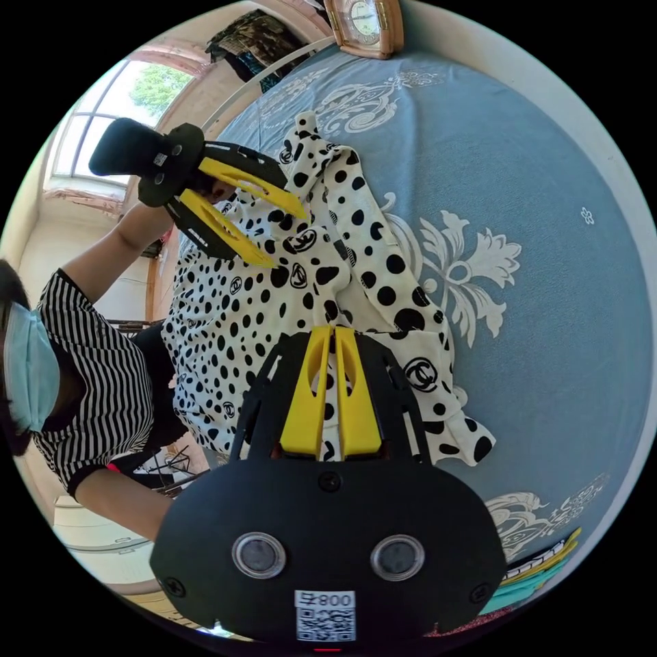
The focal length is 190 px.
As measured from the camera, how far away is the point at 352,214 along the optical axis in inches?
6.98

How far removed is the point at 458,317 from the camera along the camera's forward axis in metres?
0.134

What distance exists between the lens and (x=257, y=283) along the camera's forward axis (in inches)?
9.70

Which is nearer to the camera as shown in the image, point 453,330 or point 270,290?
point 453,330

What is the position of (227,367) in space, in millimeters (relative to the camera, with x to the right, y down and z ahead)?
(-161, 55, 281)

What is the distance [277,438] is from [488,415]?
0.166 meters

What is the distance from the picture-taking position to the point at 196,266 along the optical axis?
0.344 metres

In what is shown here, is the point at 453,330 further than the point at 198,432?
No

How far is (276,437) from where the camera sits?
6.0 cm

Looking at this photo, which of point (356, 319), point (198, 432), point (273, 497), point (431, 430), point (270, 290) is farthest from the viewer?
point (198, 432)

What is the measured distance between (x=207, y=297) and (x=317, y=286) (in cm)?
25.5

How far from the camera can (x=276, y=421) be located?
0.215ft

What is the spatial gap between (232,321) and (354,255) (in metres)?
0.206

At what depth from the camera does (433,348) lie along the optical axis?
0.128 m

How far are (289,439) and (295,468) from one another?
14mm

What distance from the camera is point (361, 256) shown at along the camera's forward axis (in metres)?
0.174

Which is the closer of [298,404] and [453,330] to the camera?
[298,404]

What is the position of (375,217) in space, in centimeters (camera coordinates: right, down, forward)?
(4.6, -11.1, 16.2)

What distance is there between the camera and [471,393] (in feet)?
0.418

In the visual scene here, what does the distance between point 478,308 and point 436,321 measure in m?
0.038

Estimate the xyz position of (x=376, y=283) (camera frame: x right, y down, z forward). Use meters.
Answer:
(0.044, -0.045, 0.166)

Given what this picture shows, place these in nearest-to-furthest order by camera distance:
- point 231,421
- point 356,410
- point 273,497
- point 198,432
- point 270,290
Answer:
point 273,497 < point 356,410 < point 270,290 < point 231,421 < point 198,432

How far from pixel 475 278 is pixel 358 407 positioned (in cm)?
14.1
